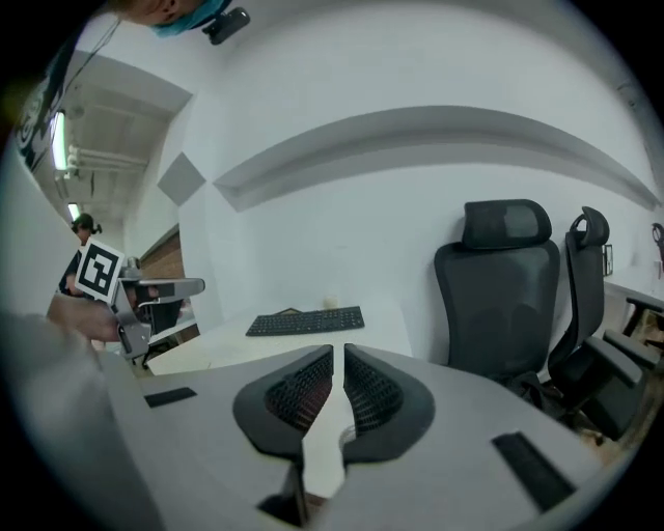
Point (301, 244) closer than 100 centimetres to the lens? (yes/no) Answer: yes
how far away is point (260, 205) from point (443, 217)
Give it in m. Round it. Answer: around 0.84 metres
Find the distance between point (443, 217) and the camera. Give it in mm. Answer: around 518 millimetres
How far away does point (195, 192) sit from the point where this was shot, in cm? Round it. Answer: around 67 centimetres
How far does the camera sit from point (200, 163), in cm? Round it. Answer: around 58 centimetres
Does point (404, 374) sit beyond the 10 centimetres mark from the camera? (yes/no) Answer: no
